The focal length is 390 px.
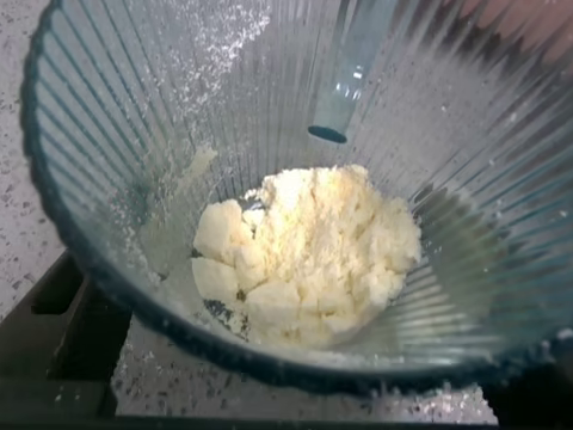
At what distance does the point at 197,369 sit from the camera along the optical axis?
13.4 centimetres

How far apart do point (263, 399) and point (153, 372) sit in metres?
0.040

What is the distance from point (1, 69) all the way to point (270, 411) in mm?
200

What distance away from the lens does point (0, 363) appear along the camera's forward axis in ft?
0.203

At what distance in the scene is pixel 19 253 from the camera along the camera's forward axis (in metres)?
0.144

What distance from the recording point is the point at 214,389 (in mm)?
132

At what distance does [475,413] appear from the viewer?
136 mm

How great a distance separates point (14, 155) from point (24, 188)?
18mm

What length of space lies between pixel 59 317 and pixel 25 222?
10.2cm

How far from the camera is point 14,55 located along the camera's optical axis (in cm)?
18.2

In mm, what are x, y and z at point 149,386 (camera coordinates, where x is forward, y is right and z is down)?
(130, -48, 60)

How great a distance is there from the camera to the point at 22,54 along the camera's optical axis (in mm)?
182

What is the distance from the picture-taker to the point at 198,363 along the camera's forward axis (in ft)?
0.441

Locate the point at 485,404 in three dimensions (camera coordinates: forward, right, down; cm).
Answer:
(13.8, 6.8, 6.5)

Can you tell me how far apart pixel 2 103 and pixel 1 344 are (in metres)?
0.155

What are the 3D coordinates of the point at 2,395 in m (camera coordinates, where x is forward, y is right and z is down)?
(0.057, -0.045, 0.029)

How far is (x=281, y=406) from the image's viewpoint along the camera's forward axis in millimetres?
132
